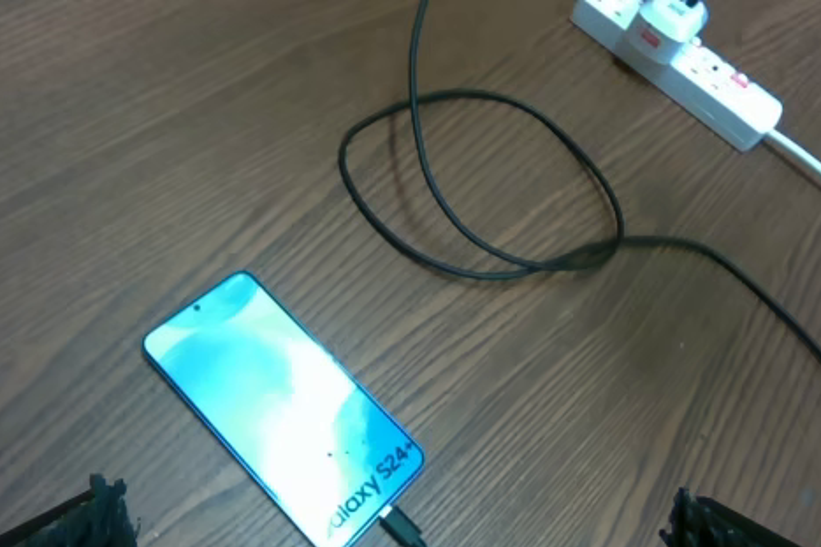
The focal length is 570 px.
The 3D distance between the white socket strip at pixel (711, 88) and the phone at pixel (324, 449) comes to 45 cm.
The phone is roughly 7 cm across.
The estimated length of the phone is 16 cm.
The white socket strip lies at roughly 49 cm from the camera.
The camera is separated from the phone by 31 cm.
